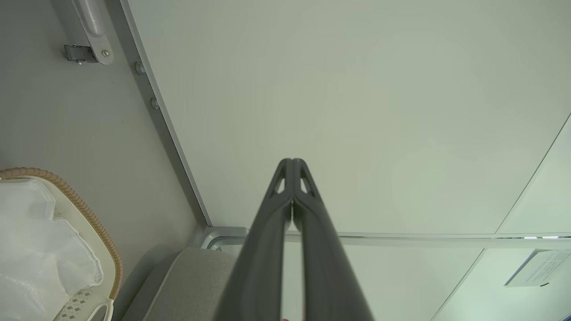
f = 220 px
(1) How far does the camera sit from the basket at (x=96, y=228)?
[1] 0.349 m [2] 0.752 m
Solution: [1] 0.349 m
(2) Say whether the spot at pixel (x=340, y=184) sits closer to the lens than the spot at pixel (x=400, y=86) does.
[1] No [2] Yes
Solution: [1] No
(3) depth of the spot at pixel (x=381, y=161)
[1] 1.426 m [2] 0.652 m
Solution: [2] 0.652 m
